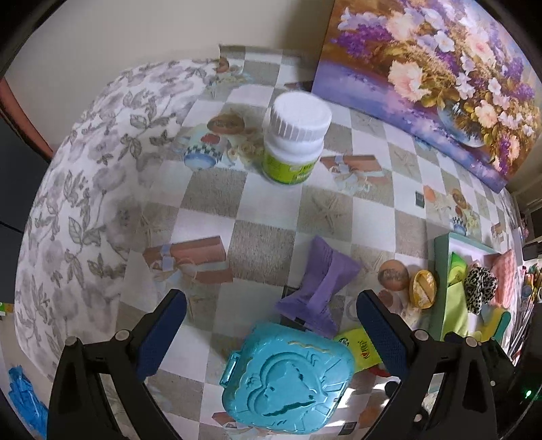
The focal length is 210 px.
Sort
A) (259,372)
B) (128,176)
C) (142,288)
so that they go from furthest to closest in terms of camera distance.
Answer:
(128,176) > (142,288) > (259,372)

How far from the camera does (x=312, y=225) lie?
0.228m

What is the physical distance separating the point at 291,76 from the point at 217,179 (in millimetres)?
248

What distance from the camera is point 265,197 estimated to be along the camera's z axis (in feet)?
0.759

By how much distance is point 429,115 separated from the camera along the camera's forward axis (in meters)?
0.247

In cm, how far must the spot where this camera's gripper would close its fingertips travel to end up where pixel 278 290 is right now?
7.9

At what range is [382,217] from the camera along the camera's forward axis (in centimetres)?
23.9

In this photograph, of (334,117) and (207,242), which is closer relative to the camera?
(207,242)

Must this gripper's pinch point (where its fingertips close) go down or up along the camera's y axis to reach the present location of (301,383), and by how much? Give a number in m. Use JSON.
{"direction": "down", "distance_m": 0.060}

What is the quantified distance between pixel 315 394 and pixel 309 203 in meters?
0.192

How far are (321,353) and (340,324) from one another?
3.93 inches

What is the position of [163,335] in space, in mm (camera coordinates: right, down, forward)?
(-49, 47, 78)

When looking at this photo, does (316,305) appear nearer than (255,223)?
Yes

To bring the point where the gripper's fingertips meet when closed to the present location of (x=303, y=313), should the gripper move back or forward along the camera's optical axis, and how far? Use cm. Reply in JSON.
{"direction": "forward", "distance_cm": 3.9}

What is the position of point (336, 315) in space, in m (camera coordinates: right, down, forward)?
(0.071, 0.089, 0.202)

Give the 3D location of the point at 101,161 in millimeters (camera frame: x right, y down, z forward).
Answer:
(-260, -110, 227)

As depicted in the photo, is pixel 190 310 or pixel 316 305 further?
pixel 190 310

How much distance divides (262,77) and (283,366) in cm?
40.3

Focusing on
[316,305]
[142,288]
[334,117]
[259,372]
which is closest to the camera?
[259,372]

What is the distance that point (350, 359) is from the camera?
11.6 cm

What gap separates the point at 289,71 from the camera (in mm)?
289

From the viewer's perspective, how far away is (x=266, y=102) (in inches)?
10.90

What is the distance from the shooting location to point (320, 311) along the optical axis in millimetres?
166

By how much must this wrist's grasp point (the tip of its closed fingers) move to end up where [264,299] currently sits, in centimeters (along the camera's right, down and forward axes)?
(-0.5, 3.2, 7.1)

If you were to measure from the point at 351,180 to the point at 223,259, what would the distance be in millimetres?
185

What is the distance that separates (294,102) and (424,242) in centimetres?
25.0

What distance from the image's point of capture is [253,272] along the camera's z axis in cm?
20.8
